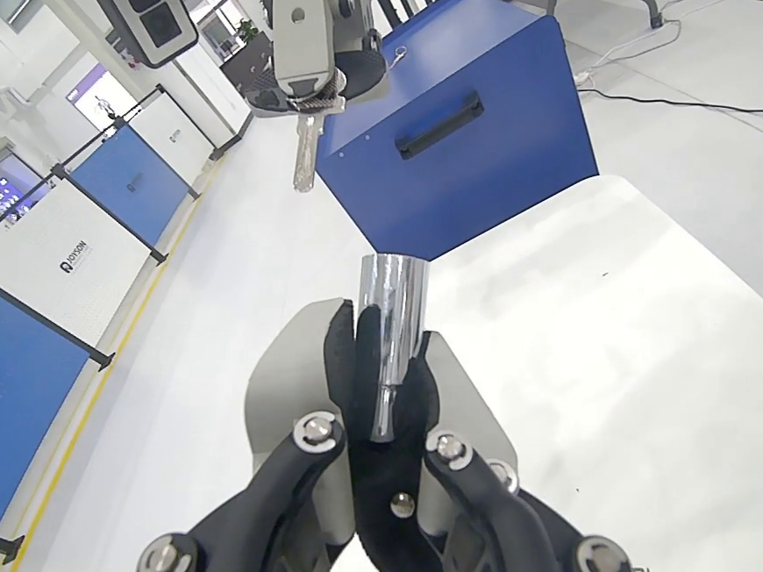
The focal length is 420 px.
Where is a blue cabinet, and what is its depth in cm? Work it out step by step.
Pixel: (466, 120)
Edge pixels: (327, 184), (566, 59)
Apparent size = √((566 − 327)² + (184 − 59)²) = 270 px
Physical size ≈ 40.3 cm
Distance = focal length × physical size / apparent size = 420 × 40.3 / 270 = 62.7 cm
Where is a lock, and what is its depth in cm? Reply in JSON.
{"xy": [392, 329], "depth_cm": 10.9}
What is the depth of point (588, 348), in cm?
46.0
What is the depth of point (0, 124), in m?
4.52
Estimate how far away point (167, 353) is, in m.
2.71
